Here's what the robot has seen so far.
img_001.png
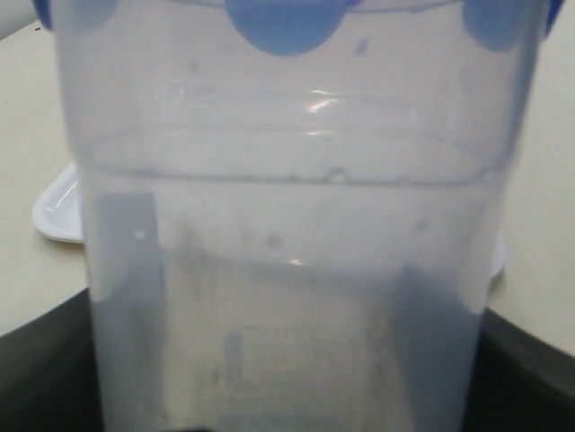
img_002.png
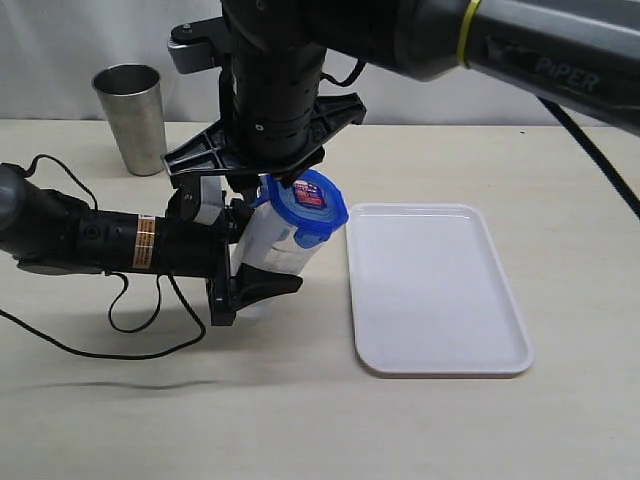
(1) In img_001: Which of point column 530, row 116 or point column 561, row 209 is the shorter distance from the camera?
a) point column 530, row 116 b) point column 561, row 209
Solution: b
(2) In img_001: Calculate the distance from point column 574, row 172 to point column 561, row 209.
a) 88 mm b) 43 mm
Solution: b
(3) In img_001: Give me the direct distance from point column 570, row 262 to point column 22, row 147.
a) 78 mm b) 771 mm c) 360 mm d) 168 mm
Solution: c
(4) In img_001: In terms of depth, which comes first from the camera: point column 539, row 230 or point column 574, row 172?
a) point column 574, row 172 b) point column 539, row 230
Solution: b
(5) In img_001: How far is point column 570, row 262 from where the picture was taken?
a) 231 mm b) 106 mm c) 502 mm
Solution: a
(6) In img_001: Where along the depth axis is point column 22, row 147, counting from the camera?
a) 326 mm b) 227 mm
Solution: a
